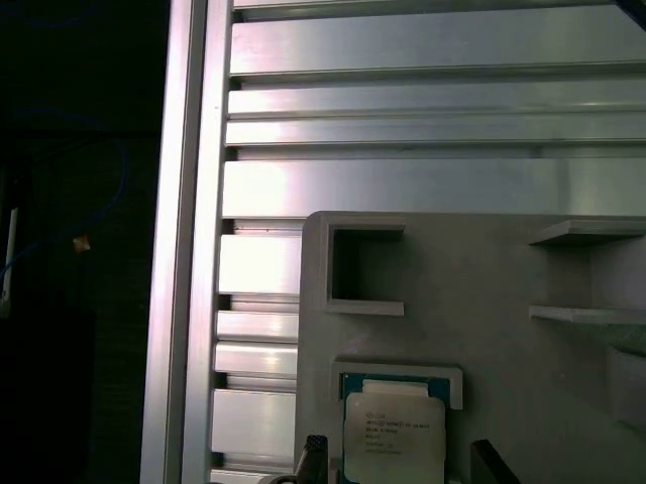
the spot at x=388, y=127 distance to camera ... 19.9 centimeters.
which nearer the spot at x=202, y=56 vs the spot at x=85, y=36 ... The spot at x=202, y=56.
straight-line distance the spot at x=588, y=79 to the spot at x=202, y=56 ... 19.8 centimeters.
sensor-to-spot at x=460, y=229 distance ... 19.1 centimeters.
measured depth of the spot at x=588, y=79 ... 19.6 centimeters.
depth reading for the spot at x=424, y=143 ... 19.8 centimeters.
